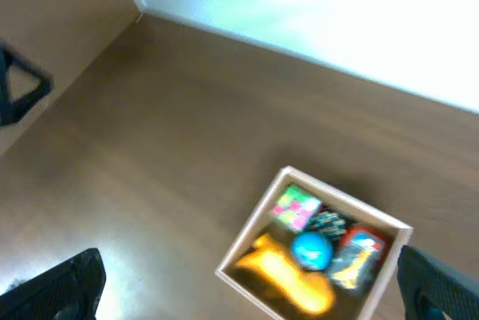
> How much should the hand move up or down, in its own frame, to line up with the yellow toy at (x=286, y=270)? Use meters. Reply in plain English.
The up/down move of the end effector in its own frame that lines it up with the yellow toy at (x=286, y=270) is 0.245 m down.
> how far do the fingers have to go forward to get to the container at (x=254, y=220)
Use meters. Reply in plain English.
For the fingertips to be even with the container at (x=254, y=220), the arm must advance 0.278 m.
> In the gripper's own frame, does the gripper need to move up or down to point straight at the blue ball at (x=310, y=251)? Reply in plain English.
To aim directly at the blue ball at (x=310, y=251), the end effector must shift, in its own frame, down.
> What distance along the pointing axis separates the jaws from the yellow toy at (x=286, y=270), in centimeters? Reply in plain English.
Measured along the approach axis, the fingertips are short of the yellow toy at (x=286, y=270) by 23.7 cm.
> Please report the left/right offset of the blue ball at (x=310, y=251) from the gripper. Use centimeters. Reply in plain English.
Taken left-right from the claw, the blue ball at (x=310, y=251) is located 9.7 cm right.
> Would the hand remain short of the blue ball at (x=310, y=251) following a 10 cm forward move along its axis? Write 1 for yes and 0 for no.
1
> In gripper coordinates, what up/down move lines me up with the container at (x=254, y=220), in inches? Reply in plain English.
For the arm to point straight at the container at (x=254, y=220), its up/down shift in gripper coordinates is 7.4 in down.
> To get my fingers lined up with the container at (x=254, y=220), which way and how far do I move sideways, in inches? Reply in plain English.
Measured left/right from the fingertips, the container at (x=254, y=220) sits 0.6 in right.
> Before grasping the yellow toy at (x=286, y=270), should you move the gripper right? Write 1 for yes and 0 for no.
1
